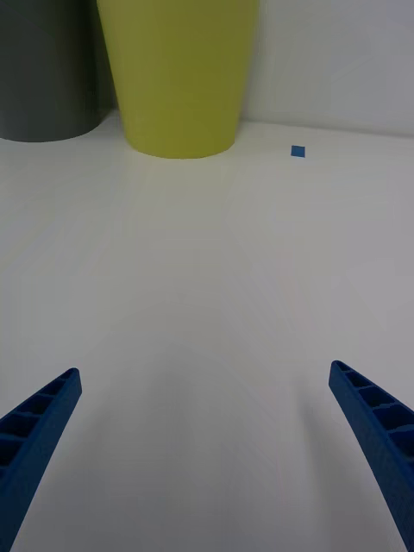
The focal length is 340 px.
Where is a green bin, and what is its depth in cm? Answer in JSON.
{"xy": [178, 73], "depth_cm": 36.6}
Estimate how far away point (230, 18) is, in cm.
34.1
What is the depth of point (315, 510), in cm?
15.8
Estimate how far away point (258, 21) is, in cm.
46.2
